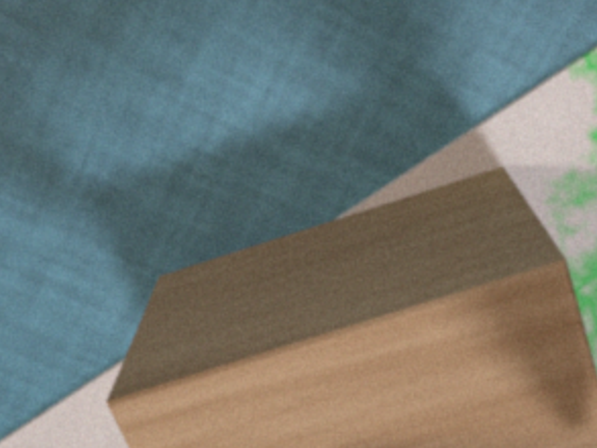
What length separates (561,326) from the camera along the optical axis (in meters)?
0.145

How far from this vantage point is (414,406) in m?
0.152

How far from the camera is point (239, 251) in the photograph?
0.197m

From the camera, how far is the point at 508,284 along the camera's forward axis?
14.1 cm

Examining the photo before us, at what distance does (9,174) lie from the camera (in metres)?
0.194

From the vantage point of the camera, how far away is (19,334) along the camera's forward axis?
21.2 cm

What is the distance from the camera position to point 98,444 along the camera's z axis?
0.222 meters

